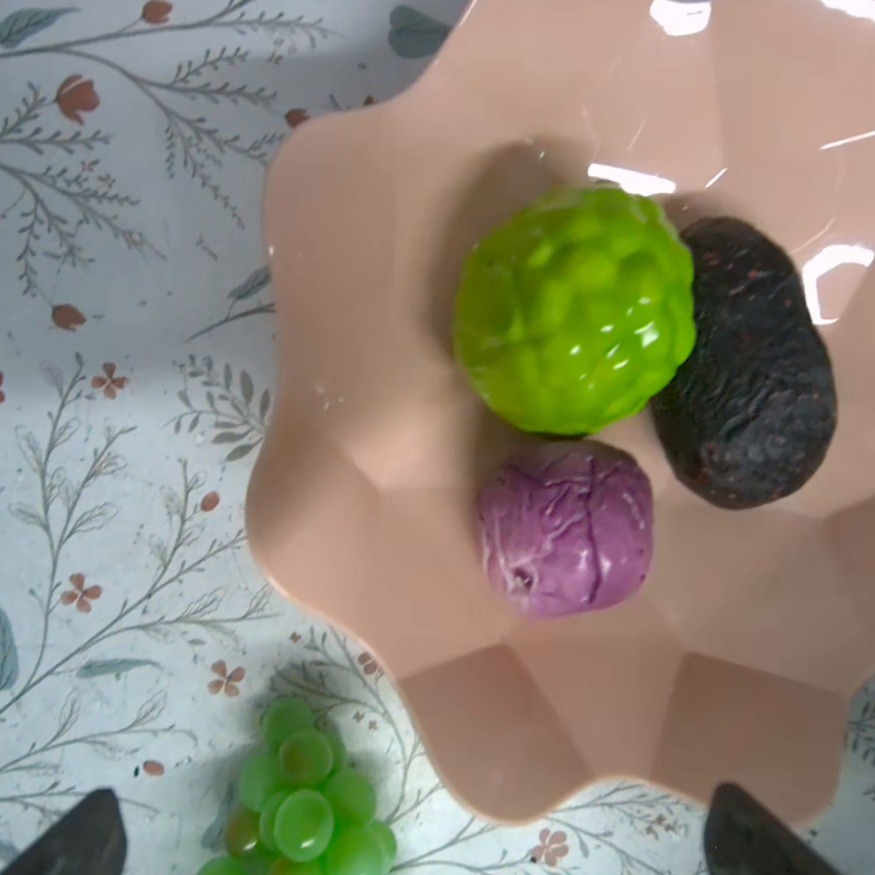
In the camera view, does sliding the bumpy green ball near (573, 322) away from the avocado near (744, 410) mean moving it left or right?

left

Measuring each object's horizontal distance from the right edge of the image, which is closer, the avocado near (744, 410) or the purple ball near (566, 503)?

the avocado

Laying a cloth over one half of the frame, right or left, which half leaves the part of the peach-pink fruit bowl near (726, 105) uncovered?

left

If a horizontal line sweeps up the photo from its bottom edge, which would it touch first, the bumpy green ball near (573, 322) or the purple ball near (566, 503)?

the purple ball

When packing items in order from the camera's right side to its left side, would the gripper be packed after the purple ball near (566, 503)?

yes

